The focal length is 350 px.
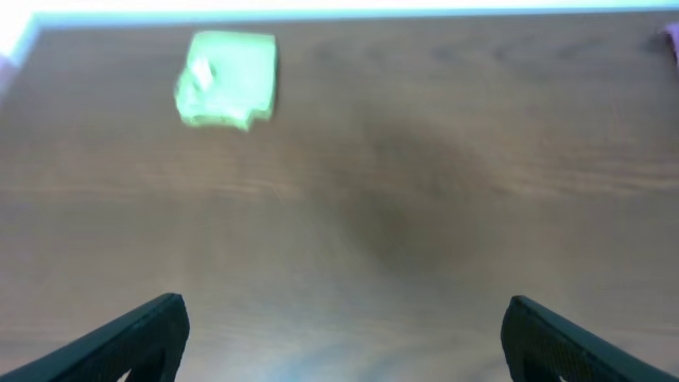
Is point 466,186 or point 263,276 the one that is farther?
point 466,186

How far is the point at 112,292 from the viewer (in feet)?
1.35

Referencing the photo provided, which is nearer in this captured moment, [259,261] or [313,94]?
[259,261]

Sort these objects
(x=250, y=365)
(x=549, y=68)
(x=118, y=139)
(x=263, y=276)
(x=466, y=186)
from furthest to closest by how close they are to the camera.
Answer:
(x=549, y=68), (x=118, y=139), (x=466, y=186), (x=263, y=276), (x=250, y=365)

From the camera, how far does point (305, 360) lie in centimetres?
38.0

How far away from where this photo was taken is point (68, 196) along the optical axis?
46.6 centimetres

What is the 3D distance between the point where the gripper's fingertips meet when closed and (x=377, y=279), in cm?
33.0

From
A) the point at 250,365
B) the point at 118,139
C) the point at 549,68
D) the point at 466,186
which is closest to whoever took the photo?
the point at 250,365

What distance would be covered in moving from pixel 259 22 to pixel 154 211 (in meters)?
0.37

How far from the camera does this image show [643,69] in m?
0.54

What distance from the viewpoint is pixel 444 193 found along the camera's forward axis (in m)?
0.46

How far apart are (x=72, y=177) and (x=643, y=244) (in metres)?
0.76

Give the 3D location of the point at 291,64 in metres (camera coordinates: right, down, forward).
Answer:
(-0.083, -0.208, 0.560)

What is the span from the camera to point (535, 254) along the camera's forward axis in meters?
0.42

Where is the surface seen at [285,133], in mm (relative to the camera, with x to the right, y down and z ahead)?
(-82, -86, 504)

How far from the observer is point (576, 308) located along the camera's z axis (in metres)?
0.40

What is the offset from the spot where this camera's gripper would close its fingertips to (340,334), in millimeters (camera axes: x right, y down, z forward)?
(-1, 128, 295)

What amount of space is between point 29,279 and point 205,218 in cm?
22.2

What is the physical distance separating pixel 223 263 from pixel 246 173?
0.13 meters

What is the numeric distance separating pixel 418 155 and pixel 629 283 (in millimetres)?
296

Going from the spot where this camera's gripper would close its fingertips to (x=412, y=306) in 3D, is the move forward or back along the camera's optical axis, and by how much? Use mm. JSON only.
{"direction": "forward", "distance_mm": 306}

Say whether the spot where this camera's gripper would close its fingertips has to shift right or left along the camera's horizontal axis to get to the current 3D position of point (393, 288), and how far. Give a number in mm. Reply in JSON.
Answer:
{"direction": "right", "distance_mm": 62}

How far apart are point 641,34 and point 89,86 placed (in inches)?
36.01

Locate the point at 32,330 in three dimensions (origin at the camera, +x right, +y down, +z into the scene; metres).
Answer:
(-0.360, 0.161, 0.397)

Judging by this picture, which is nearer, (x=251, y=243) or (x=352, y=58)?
(x=251, y=243)

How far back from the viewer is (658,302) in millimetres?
397

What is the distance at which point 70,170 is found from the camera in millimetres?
484
